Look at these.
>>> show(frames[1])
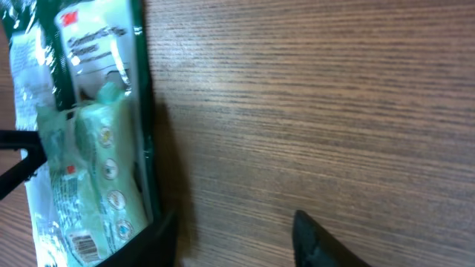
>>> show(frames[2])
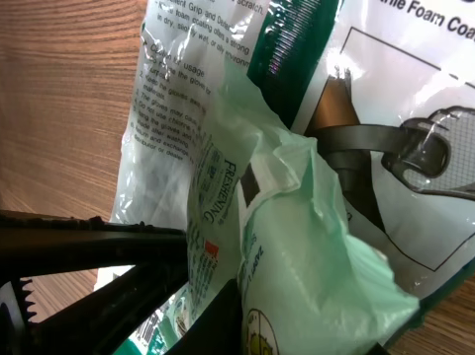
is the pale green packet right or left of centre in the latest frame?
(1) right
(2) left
1
